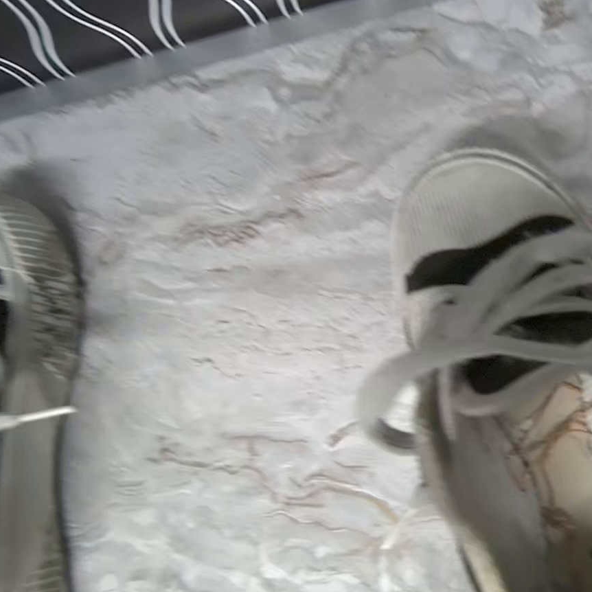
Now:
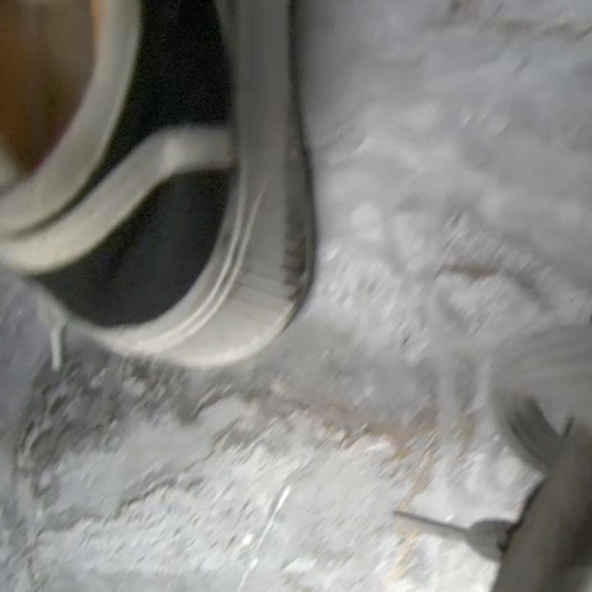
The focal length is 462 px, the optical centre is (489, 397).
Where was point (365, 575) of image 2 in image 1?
out of view
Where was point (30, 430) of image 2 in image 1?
out of view
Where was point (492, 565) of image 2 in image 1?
out of view
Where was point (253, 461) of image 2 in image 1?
out of view
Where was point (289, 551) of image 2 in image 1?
out of view
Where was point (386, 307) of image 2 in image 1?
out of view
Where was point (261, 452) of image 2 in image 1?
out of view
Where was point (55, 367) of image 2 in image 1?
out of view
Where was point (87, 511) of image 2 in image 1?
out of view
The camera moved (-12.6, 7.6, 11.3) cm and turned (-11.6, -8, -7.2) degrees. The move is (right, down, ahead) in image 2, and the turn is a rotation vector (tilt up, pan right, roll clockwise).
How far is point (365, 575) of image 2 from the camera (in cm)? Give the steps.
Match in image 1: out of view, so can't triangulate
Estimated depth ≈ 17.3 cm
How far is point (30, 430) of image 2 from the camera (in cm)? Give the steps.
Match in image 1: out of view, so can't triangulate
Estimated depth ≈ 21.4 cm
